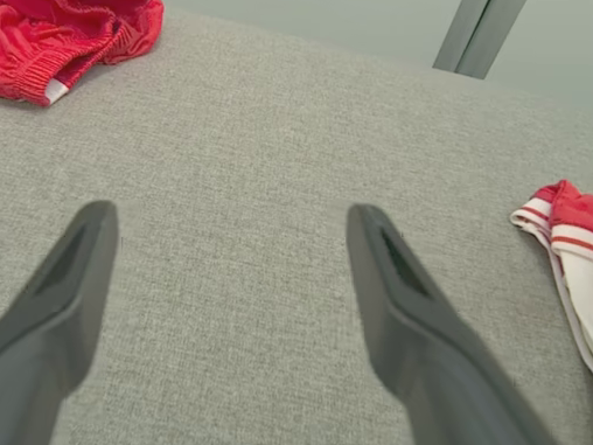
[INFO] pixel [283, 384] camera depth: 22 cm.
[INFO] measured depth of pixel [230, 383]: 22 cm.
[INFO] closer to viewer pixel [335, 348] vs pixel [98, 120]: Pixel [335, 348].
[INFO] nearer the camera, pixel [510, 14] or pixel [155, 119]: Pixel [155, 119].
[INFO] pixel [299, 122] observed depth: 35 cm.
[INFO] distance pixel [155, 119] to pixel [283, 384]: 17 cm.
